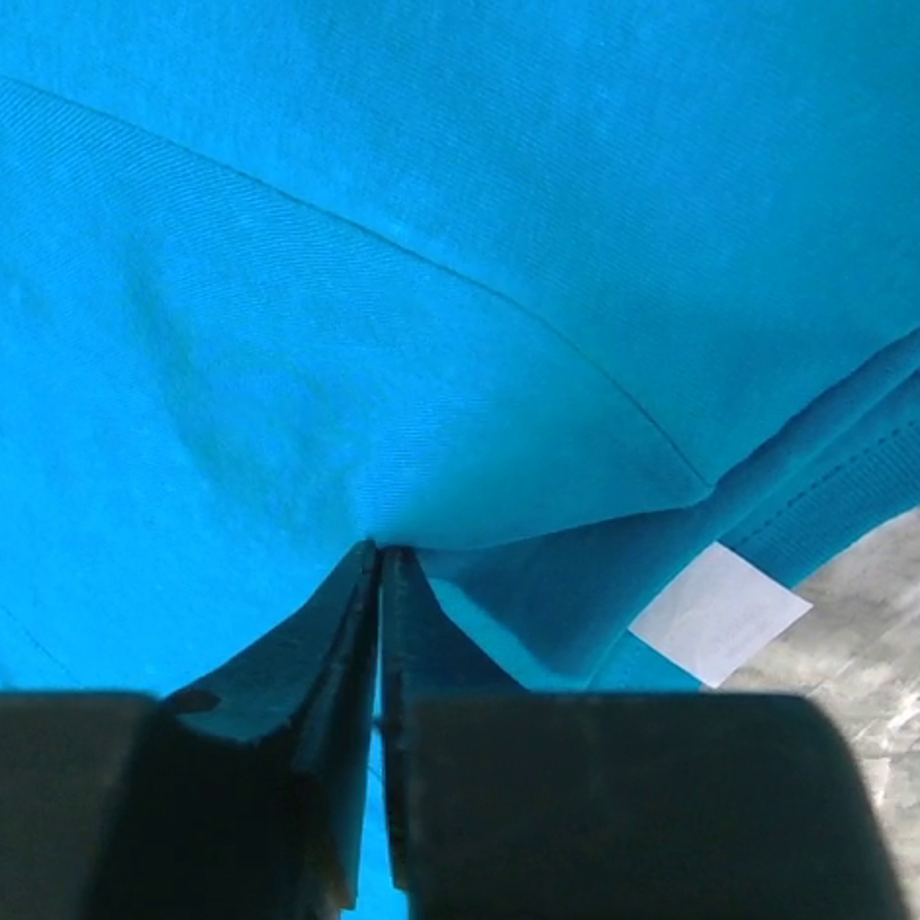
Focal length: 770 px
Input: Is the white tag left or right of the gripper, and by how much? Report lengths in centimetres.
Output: right by 5.9 centimetres
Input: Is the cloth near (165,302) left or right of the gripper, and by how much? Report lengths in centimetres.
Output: left by 3.6 centimetres
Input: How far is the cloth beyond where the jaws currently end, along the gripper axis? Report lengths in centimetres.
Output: 2.3 centimetres
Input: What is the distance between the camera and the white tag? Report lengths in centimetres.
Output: 13.3 centimetres
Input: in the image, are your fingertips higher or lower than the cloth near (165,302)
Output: lower
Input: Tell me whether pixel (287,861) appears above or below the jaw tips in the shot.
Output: below
